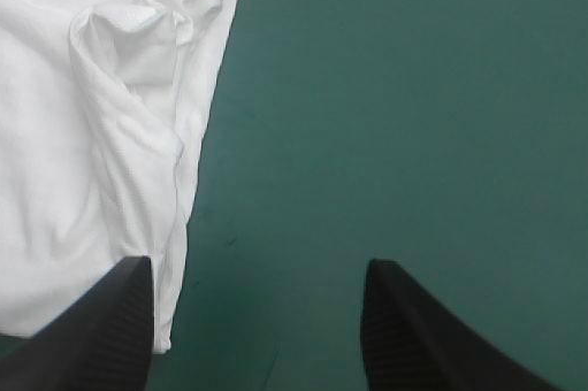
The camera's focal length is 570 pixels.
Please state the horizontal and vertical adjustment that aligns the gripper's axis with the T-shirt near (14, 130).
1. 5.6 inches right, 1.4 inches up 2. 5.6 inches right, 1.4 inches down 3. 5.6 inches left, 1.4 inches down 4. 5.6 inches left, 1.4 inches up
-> 3.
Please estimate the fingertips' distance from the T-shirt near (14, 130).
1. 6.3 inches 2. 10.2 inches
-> 2.
